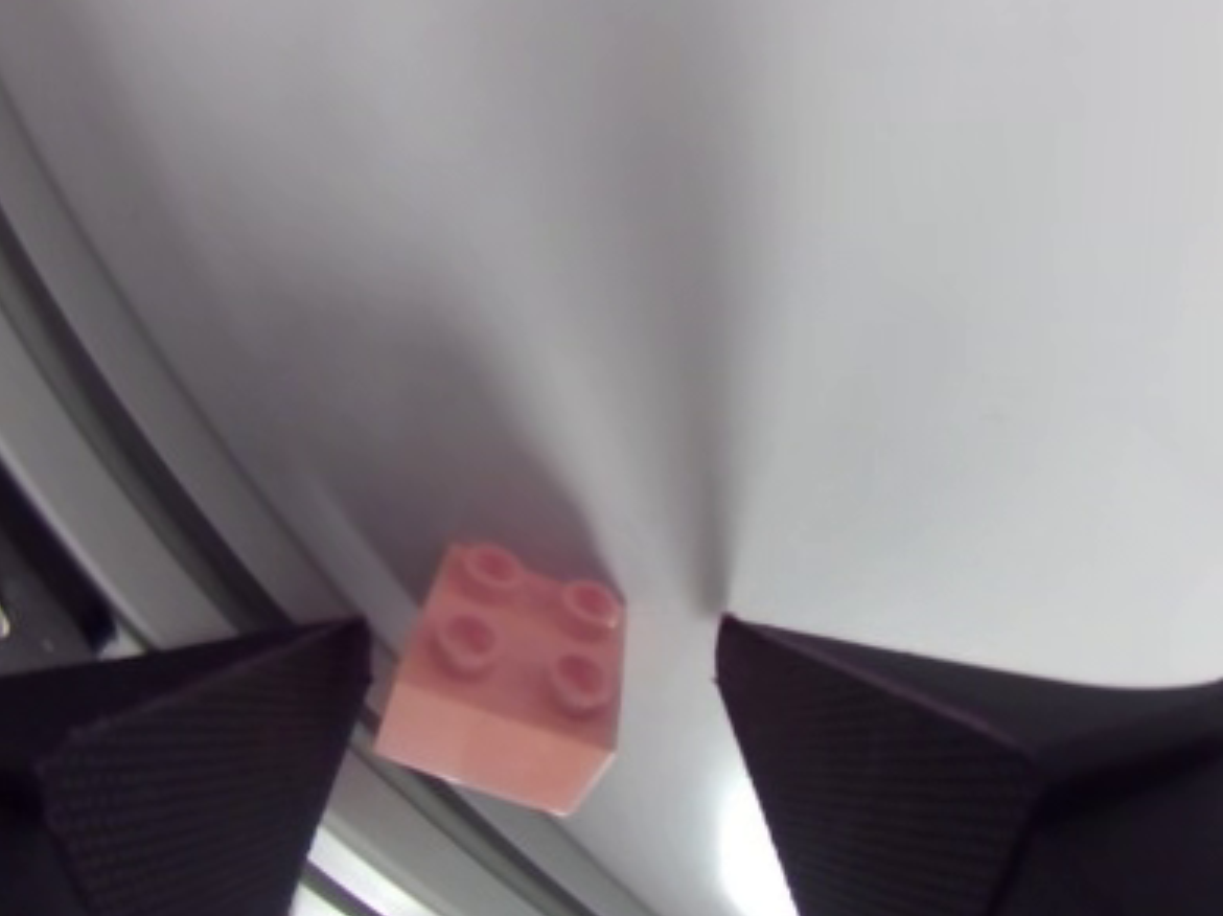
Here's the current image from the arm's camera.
- How wide is the salmon-pink brick at x=497, y=676, for grasping purposes? Give it in cm.
- 3.1 cm
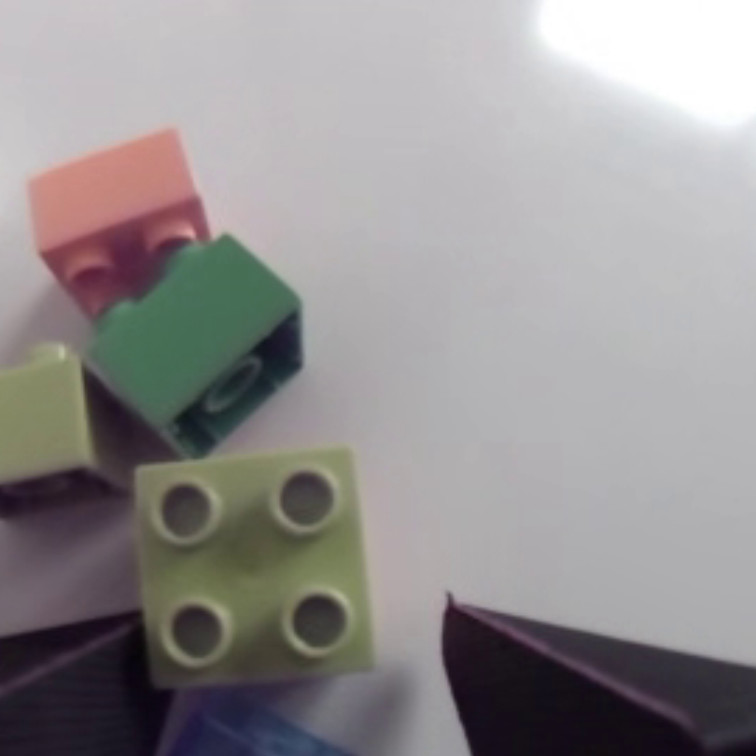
- How wide is the lime brick at x=250, y=567, for grasping purposes? Give it in cm.
- 3.0 cm
